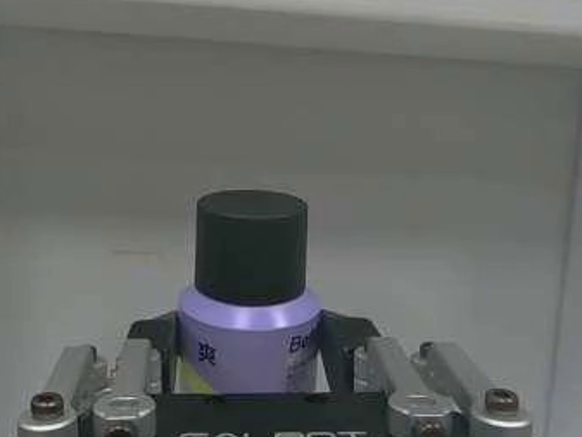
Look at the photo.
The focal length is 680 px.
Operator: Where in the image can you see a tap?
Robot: Tap not visible
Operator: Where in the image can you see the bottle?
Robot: (251, 296)
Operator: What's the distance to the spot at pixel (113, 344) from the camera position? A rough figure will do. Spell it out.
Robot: Twelve inches
